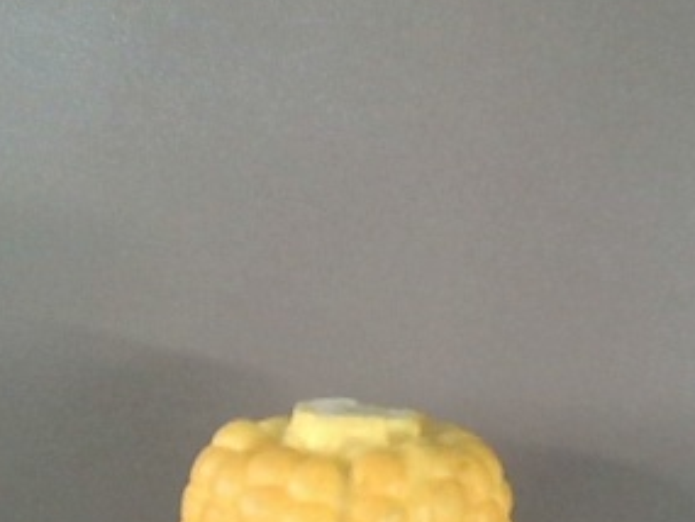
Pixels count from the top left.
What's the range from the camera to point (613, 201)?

approx. 22.1 centimetres

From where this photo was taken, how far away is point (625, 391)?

approx. 22.3 centimetres

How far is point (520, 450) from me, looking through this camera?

approx. 22.5 centimetres

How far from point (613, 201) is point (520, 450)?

approx. 6.4 centimetres

